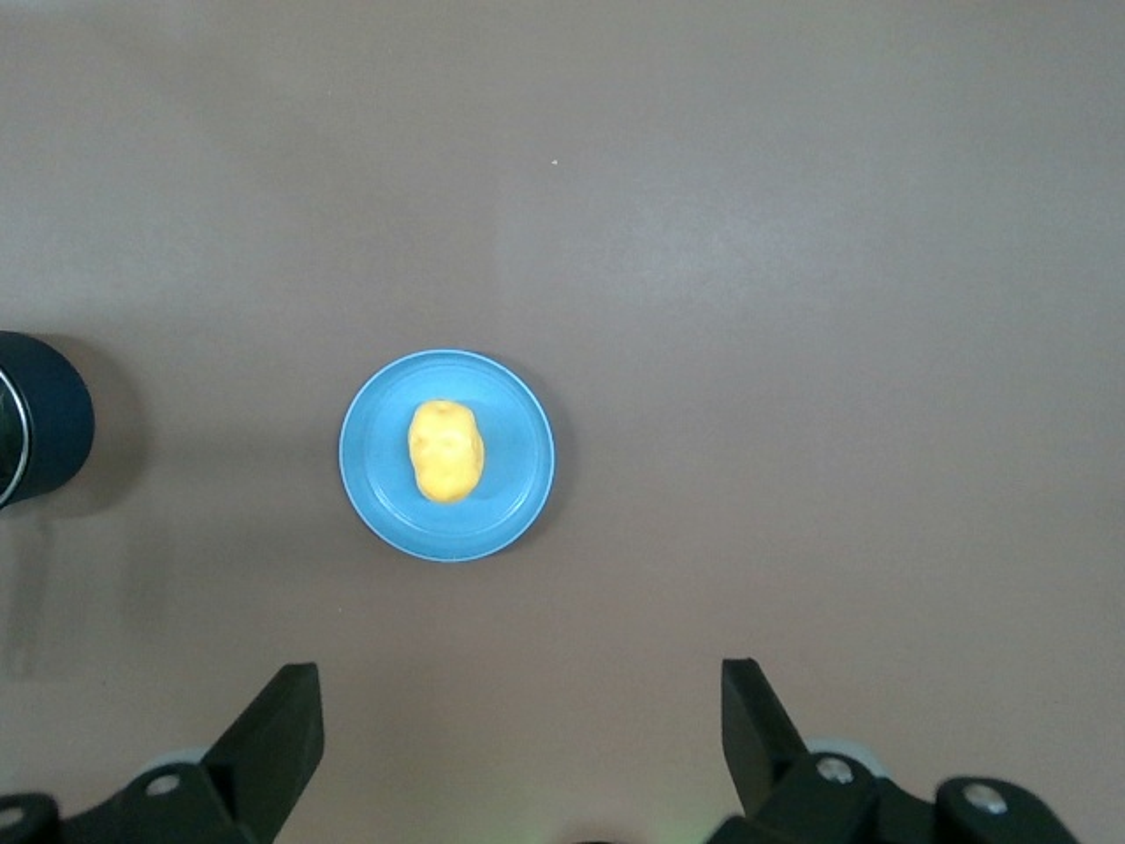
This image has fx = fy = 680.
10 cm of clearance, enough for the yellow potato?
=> Yep
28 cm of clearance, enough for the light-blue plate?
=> Yep
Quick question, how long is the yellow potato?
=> It's about 9.0 cm long.
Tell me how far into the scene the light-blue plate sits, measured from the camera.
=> Estimated at 64.2 cm.
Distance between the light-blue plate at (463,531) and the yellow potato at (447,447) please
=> My estimate is 10.2 cm.
